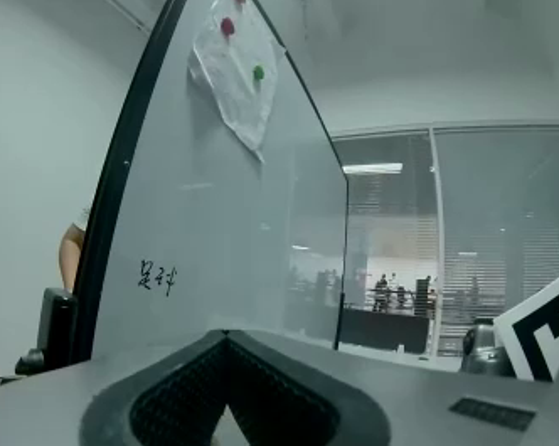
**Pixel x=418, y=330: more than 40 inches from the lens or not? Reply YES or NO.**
YES.

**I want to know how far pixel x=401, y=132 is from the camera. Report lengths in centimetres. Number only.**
198.5

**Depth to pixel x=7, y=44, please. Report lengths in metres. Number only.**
0.825

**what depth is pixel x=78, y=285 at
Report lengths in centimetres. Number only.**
14.3

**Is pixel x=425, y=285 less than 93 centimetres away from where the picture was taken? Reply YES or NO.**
NO.

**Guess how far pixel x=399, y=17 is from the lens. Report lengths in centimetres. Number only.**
196.3

